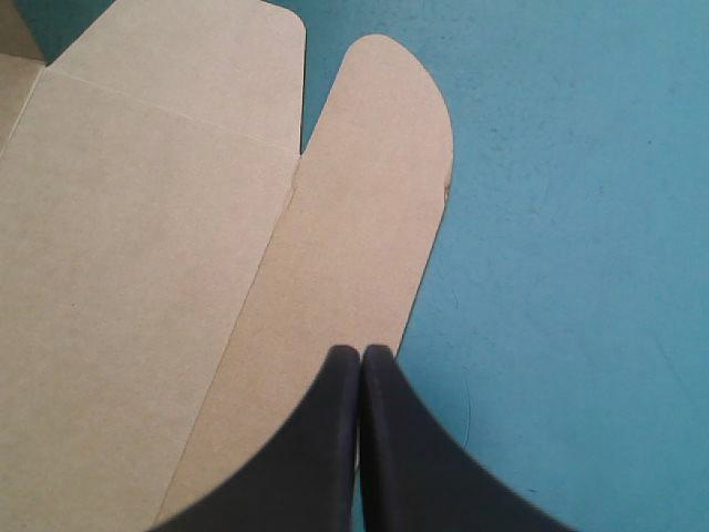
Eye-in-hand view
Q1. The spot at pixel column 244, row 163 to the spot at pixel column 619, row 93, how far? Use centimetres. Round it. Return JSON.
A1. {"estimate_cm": 24}

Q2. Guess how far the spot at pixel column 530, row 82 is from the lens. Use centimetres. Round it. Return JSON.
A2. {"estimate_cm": 36}

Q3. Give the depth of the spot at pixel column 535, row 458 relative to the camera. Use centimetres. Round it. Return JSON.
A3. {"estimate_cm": 30}

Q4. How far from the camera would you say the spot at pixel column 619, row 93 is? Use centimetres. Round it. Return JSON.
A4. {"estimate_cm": 35}

